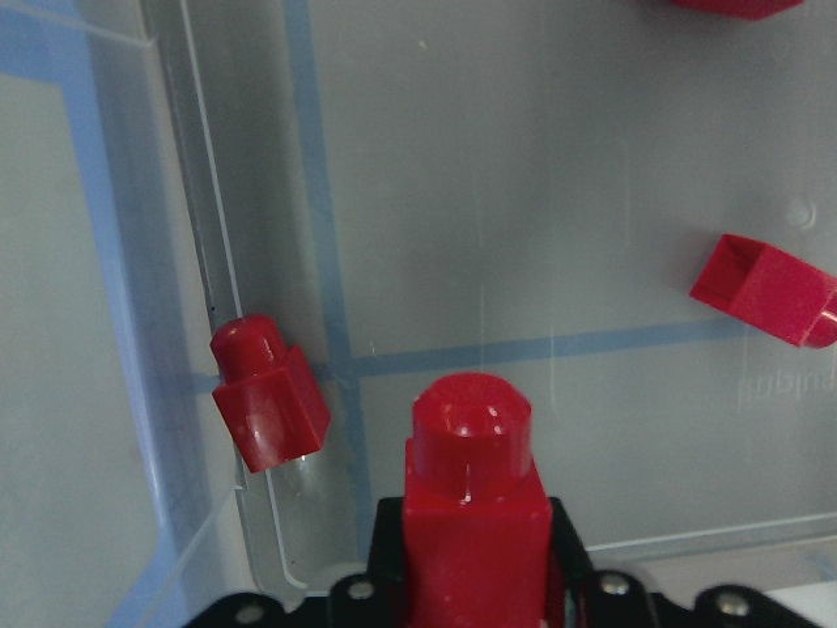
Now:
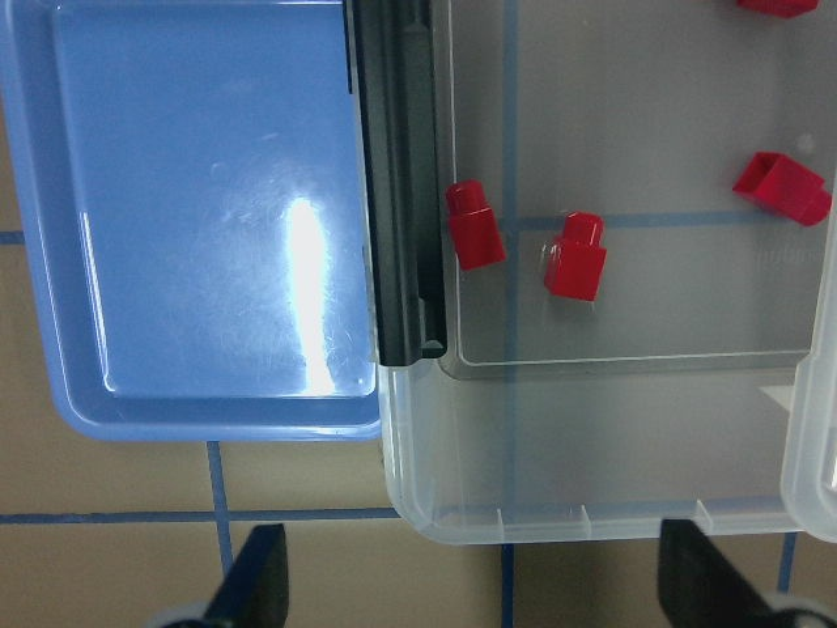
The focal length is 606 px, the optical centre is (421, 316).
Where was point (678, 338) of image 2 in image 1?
[625, 517]
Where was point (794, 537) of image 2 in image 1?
out of view
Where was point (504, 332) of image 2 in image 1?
[353, 533]
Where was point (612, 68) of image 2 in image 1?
[478, 114]
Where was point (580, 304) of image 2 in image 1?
hidden
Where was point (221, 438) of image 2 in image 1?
out of view
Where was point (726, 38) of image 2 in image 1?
[659, 55]
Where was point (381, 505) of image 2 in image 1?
out of view
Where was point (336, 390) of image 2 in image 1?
out of view
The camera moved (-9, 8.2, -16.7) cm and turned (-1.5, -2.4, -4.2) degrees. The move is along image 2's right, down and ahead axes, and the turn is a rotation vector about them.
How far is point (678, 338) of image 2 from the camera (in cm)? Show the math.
In image 1: (625, 517)
Lens distortion: small
Without the rotation = (625, 517) rotated by (1.5, 2.4, 4.2) degrees = (637, 518)
Parallax in y = 518 - 338 = 180 px
Pixels from centre = 518 - 316 = 202 px
Depth = (focal length * move down - pixels from centre * move ahead) / parallax = (606 * 8.2 - 202 * (-16.7)) / 180 = (4969.2 - (-3373.4)) / 180 = 8342.6 / 180 = 46.3 cm
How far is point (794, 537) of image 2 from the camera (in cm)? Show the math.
In image 1: out of view, so can't triangulate
Depth ~ 50.9 cm
